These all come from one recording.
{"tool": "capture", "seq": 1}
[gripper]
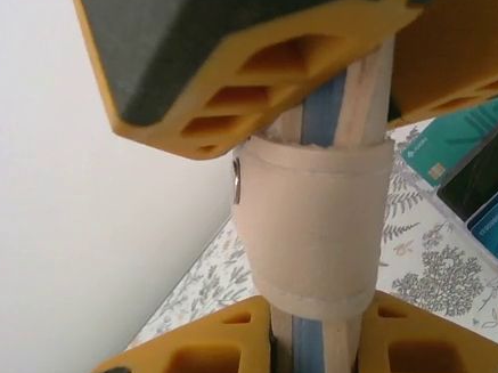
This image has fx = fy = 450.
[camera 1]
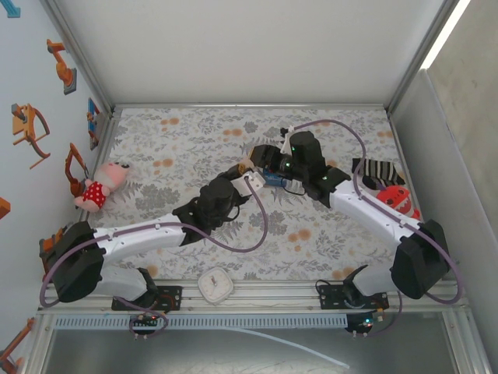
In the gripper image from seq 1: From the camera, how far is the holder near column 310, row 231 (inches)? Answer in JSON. {"answer_in": 2.3}
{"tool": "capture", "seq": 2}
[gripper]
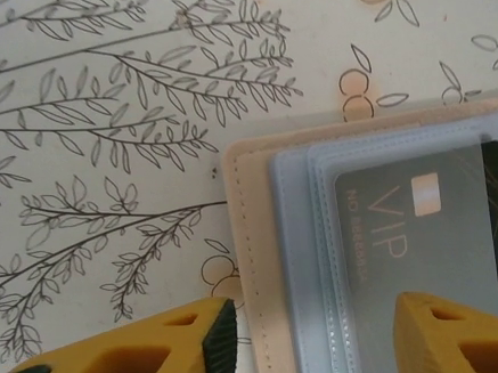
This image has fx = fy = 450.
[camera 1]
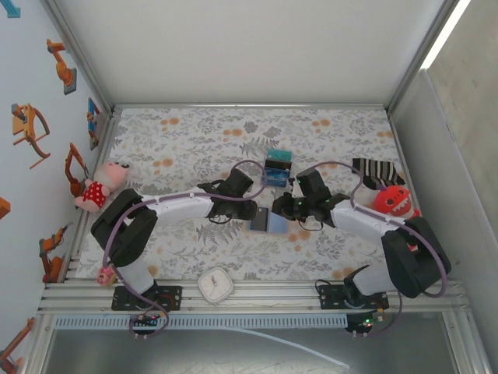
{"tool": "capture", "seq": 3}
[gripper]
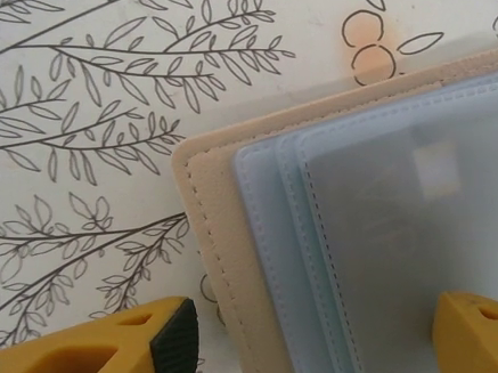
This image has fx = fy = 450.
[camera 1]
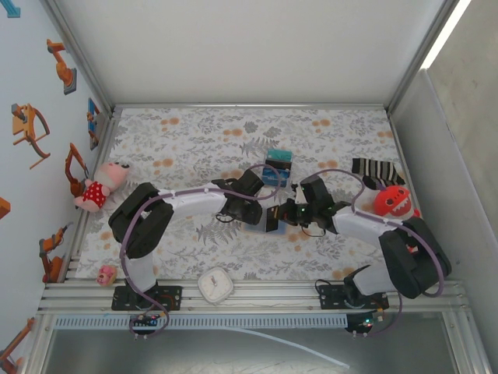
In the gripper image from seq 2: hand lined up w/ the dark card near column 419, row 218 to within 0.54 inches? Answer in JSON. {"answer": false}
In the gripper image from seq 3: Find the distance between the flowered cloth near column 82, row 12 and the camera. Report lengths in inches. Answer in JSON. {"answer_in": 3.5}
